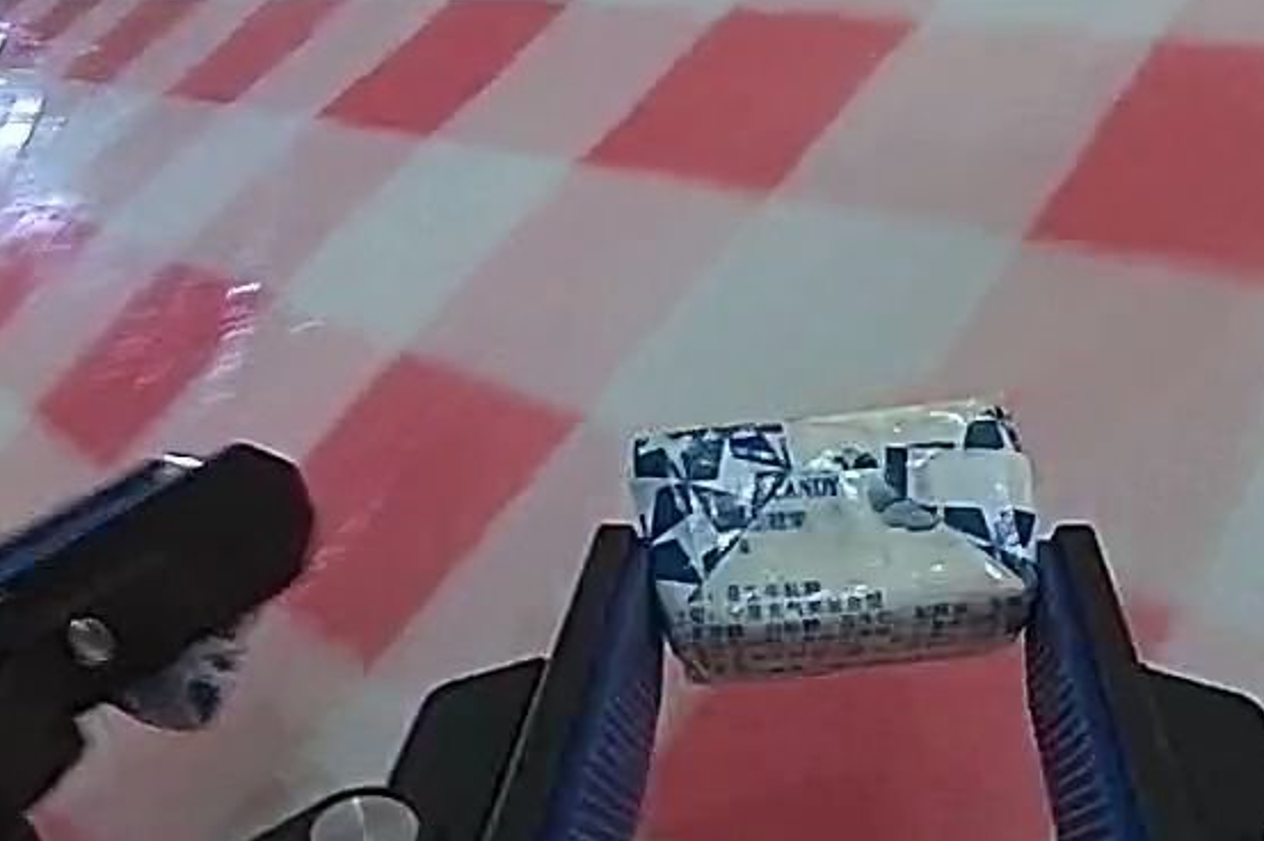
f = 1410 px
Can you estimate how wide the blue-white packet at x=842, y=535 actually is? No need to be exact. -> ~2cm
How far away from the viewer does the blue-white packet at x=842, y=535 sit? No need to be exact. -> ~12cm
How long would the blue-white packet at x=842, y=535 be if I held it up to a ruler? No need to be exact. -> ~3cm
